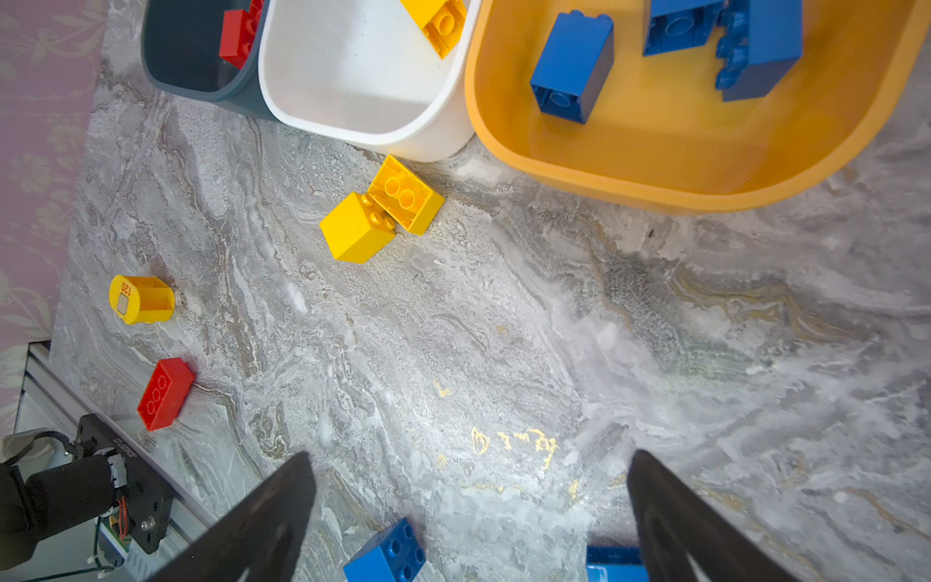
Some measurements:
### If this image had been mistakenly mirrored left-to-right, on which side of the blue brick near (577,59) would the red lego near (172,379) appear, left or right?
right

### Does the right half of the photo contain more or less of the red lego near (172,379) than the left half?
less

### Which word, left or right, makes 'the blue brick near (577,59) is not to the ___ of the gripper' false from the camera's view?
right

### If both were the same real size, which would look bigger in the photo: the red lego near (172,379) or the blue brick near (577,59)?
the blue brick

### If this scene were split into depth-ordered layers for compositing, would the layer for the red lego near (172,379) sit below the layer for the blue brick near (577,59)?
yes

